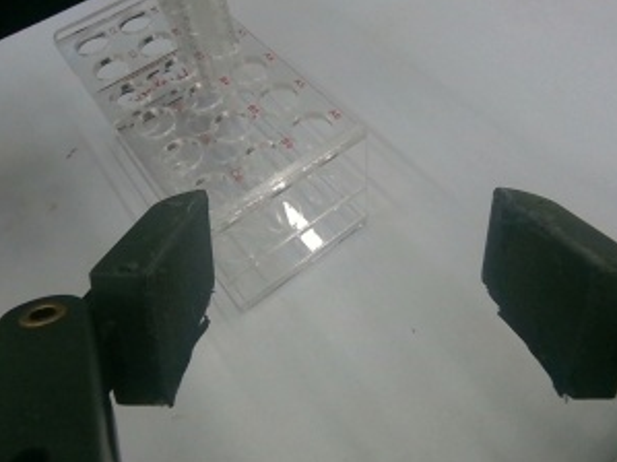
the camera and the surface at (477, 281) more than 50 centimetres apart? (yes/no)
no
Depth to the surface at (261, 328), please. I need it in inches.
8.4 inches
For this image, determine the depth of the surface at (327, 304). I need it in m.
0.217 metres
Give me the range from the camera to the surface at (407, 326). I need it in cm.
20.7 centimetres
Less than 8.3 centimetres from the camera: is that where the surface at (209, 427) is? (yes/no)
no
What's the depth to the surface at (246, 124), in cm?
18.5 centimetres
